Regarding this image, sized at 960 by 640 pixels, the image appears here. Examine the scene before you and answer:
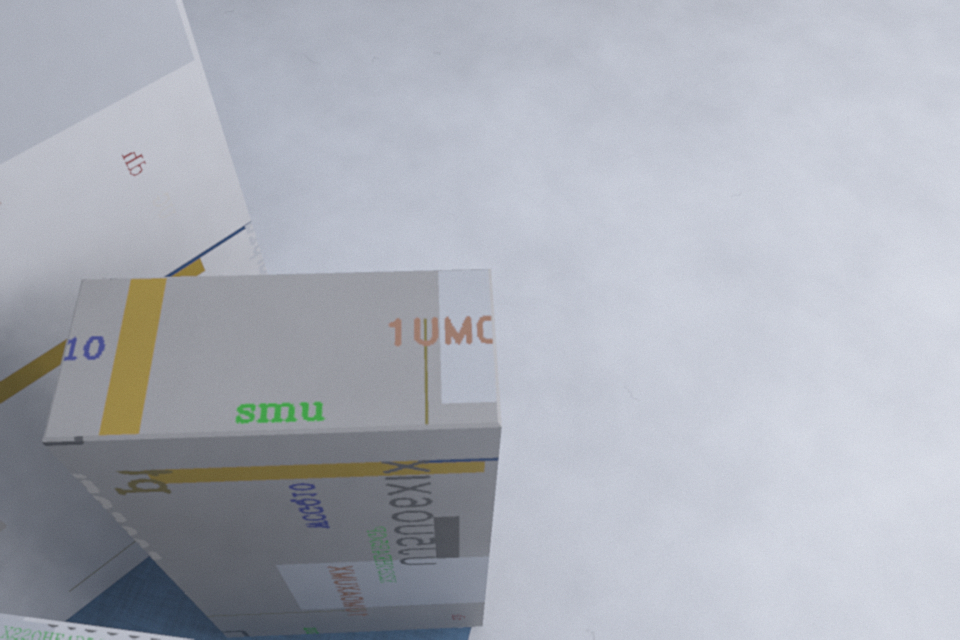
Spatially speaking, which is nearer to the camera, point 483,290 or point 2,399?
point 483,290

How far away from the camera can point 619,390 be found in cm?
39.2

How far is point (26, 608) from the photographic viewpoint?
307mm

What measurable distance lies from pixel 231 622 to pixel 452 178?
9.66 inches

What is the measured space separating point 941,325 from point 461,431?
319 millimetres

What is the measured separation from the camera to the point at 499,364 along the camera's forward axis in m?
0.398

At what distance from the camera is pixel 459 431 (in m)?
0.188

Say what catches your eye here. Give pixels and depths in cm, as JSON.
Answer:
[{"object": "box", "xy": [293, 441], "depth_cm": 18.8}]

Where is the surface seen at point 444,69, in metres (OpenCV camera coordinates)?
(-0.020, -0.144, 0.503)

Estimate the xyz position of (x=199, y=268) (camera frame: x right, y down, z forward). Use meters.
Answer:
(-0.083, -0.015, 0.257)

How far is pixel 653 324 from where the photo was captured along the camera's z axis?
412 mm

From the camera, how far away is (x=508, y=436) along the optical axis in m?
0.379

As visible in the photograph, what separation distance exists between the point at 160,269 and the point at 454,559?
120 mm

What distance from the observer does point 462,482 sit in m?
0.212

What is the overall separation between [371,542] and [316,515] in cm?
2.6

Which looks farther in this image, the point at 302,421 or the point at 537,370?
the point at 537,370

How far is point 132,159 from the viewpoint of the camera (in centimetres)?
21.3

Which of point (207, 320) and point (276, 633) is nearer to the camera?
point (207, 320)
